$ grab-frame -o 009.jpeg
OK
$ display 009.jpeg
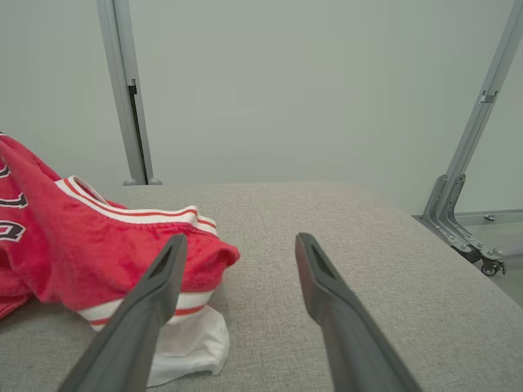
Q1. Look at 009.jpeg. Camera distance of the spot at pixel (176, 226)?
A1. 19.0 cm

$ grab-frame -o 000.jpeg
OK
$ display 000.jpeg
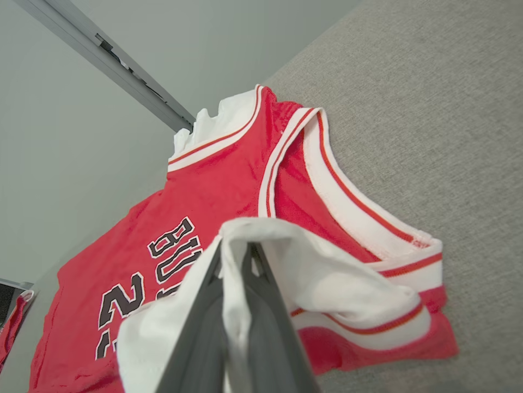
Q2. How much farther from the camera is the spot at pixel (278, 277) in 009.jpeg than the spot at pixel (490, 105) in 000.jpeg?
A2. 10.6 cm

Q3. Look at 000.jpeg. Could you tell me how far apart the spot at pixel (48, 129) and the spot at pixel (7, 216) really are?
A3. 38.7 cm

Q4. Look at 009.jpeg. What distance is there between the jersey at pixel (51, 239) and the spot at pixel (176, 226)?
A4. 8.5 cm

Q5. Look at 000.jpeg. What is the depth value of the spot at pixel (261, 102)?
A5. 25.3 cm

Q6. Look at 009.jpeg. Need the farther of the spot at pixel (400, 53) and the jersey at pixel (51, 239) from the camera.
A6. The spot at pixel (400, 53)

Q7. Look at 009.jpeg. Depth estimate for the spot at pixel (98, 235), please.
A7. 17.2 cm

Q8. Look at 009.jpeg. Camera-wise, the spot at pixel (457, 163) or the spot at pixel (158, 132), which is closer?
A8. The spot at pixel (158, 132)

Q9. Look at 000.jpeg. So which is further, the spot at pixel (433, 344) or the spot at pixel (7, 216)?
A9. The spot at pixel (7, 216)

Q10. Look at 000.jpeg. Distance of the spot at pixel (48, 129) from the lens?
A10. 58.5 cm

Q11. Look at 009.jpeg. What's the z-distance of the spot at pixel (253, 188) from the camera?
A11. 46.1 cm

